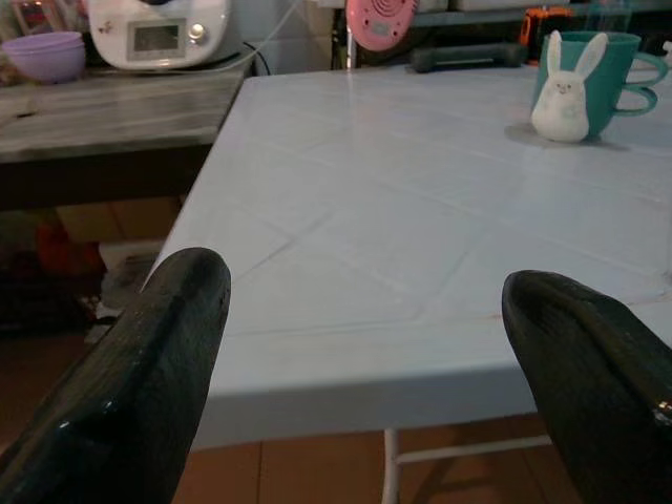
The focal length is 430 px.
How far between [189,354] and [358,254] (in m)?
0.208

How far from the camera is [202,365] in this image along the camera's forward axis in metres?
0.082

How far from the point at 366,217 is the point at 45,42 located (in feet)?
3.055

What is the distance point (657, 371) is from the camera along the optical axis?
0.204ft

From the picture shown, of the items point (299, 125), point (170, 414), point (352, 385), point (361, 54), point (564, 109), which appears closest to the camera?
point (170, 414)

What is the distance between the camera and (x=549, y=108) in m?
0.419

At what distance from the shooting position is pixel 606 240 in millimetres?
278

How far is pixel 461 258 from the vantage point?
268 millimetres

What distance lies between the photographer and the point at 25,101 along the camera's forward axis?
30.27 inches

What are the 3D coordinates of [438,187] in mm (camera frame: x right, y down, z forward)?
(80, -52, 356)

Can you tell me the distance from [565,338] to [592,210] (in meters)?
0.278

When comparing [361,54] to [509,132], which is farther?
[361,54]

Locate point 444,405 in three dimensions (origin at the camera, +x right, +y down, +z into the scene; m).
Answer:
(0.048, 0.074, 0.201)

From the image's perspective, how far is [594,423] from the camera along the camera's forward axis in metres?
0.070

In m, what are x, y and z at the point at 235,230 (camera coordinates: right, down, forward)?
(-0.079, -0.015, 0.316)

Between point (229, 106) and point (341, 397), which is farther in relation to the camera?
point (229, 106)

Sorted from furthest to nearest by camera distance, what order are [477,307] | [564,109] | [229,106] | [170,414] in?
[229,106]
[564,109]
[477,307]
[170,414]

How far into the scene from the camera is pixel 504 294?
105 millimetres

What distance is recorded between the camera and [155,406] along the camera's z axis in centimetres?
6.2

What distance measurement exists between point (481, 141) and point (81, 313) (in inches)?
48.75

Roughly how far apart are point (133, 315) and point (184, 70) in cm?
92.0

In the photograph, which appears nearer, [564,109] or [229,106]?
[564,109]

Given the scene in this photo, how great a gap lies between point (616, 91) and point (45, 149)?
64.1 centimetres
